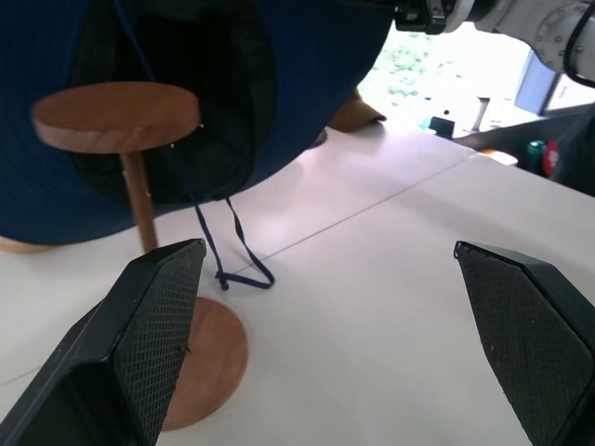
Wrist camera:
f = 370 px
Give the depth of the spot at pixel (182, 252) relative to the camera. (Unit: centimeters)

Around 8.9 cm.

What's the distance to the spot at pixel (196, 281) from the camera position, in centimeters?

Around 9.9 cm.

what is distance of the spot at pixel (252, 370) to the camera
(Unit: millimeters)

Around 334 mm.

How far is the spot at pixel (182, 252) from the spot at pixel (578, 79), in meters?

Around 0.369 m.

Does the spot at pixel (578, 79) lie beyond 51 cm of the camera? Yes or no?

No.

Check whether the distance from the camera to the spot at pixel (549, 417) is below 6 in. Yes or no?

Yes.

